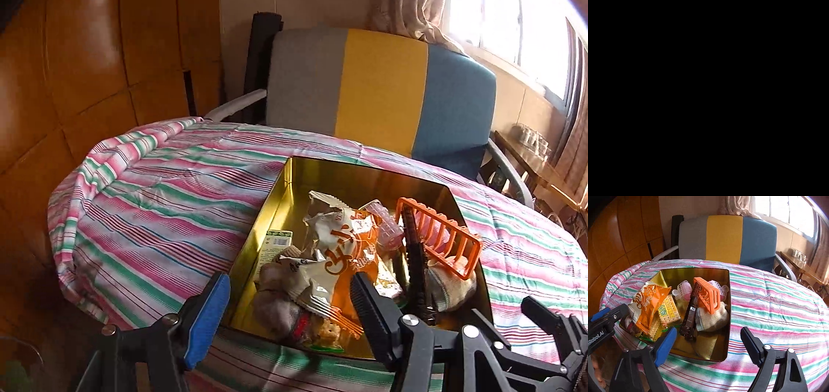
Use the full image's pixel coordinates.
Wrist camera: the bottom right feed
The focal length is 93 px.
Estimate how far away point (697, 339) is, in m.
0.191
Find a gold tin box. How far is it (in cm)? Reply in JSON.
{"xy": [727, 316], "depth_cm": 18.0}
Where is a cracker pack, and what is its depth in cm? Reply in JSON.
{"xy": [668, 310], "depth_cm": 20.1}
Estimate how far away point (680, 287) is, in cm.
26.1
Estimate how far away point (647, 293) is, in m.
0.156
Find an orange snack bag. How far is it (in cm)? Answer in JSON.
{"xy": [648, 304], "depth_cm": 15.7}
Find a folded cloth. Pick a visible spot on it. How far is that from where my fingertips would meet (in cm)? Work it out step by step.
Where the fingertips would meet: pixel (709, 327), depth ≈ 12.9 cm
Folded cloth: pixel (712, 318), depth ≈ 17.4 cm
Ahead = object depth - fingertip depth = 17.4 - 12.9 = 4.5 cm
Right of the fingertips ≈ 0.8 cm
Down from the fingertips ≈ -0.6 cm
Straight-line distance = sqrt(ahead^2 + right^2 + down^2) = sqrt(4.5^2 + 0.8^2 + (-0.6)^2) = 4.6 cm
